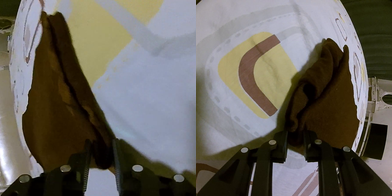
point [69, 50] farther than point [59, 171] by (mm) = 92
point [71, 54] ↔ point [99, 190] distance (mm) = 181
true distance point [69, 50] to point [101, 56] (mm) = 61
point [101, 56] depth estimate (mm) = 126
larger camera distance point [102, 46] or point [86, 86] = point [86, 86]
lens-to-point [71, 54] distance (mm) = 165
